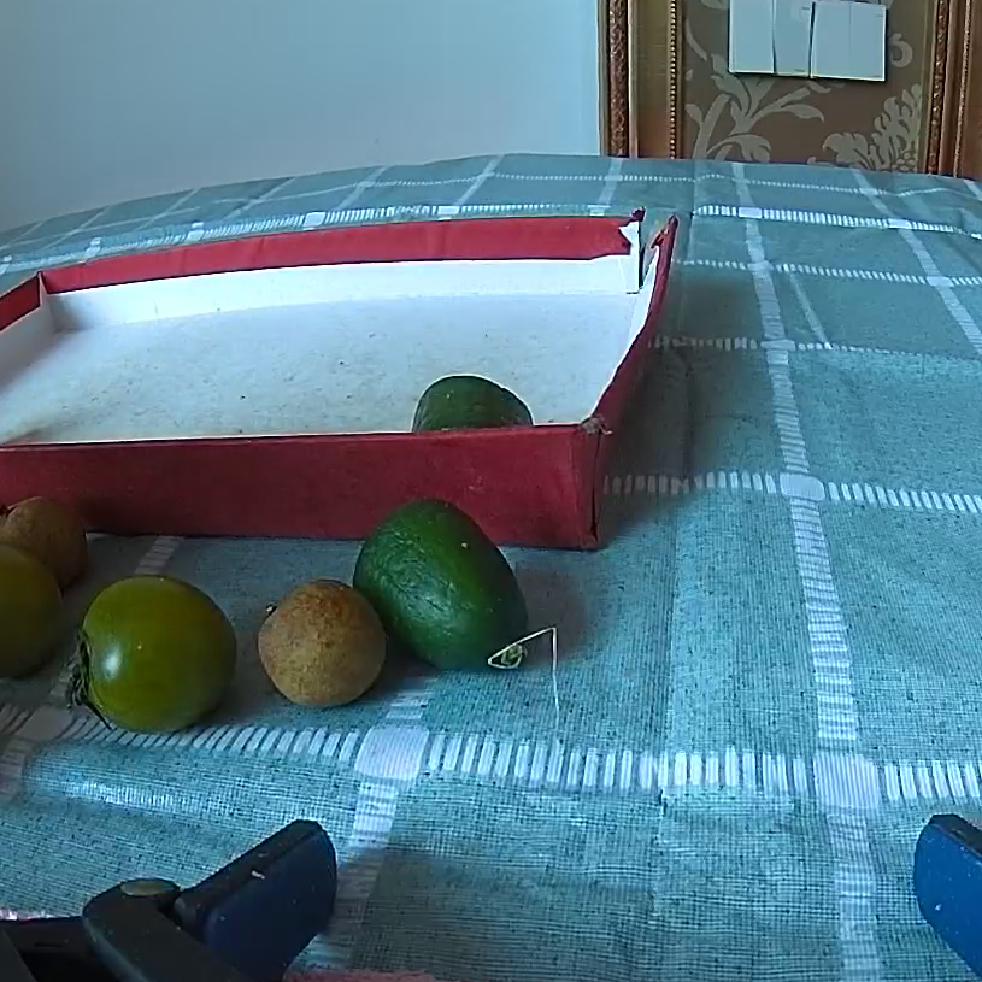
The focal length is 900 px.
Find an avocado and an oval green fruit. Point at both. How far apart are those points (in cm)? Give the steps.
Avocado: pixel (452, 401), depth: about 22.7 cm
Oval green fruit: pixel (157, 646), depth: about 16.5 cm
Gap across the image: about 7.9 cm
Depth gap = 22.7 - 16.5 = 6.2 cm
Distance = sqrt(gap across the image^2 + depth gap^2) = sqrt(7.9^2 + 6.2^2) = 10.0 cm
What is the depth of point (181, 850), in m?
0.155
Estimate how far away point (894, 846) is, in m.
0.157
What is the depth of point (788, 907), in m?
0.148
